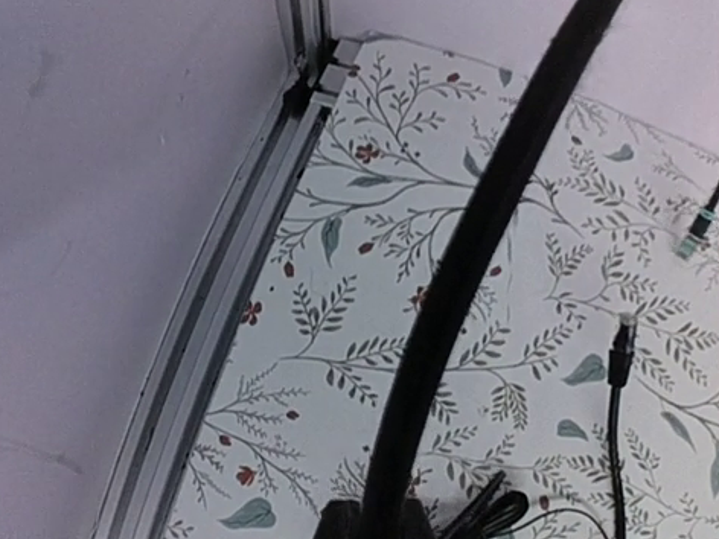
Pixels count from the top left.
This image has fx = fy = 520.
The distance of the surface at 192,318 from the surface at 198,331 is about 0.012 metres.
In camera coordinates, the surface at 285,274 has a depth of 0.325 metres.
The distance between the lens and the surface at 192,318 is 0.336 metres.
